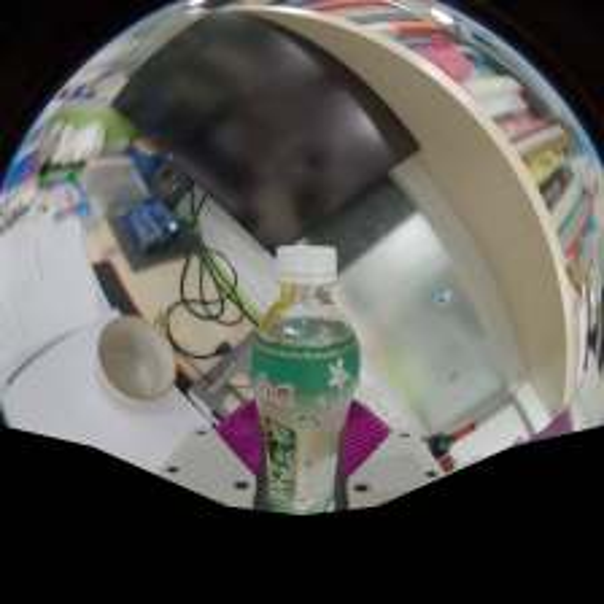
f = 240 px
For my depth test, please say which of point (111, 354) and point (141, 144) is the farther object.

point (141, 144)

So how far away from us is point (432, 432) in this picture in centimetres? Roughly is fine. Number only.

51

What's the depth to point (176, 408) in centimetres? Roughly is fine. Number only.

25

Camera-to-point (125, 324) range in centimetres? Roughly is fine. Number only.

18

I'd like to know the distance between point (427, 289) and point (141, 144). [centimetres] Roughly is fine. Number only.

70

